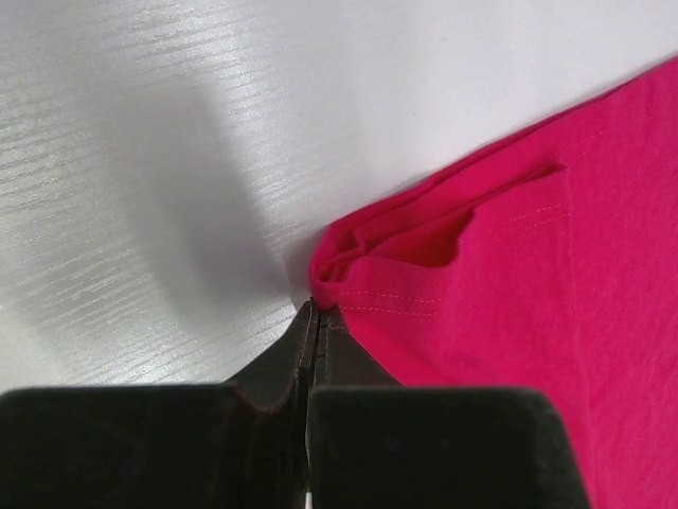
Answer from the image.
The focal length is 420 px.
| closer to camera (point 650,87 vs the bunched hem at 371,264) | the bunched hem at 371,264 |
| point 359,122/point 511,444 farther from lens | point 359,122 |
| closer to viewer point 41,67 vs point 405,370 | point 41,67 |
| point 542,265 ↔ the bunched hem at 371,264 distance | 9.6 centimeters |
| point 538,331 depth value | 21.3 centimeters |
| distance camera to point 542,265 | 20.1 centimeters |
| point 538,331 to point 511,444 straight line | 20.4 centimeters |
